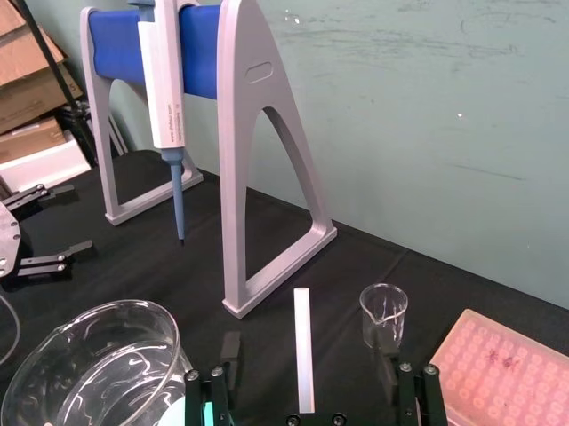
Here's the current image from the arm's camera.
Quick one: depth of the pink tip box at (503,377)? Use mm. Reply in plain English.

228 millimetres, roughly.

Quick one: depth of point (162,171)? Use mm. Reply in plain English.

650 millimetres, roughly.

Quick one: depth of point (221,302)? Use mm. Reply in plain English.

379 millimetres, roughly.

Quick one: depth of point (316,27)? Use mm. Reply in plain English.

625 millimetres, roughly.

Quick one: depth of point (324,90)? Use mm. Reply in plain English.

687 millimetres, roughly.

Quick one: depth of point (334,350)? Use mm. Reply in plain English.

319 millimetres, roughly.

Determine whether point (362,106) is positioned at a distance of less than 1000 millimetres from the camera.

yep

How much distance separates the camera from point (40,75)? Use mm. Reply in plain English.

Somewhere near 1387 millimetres.

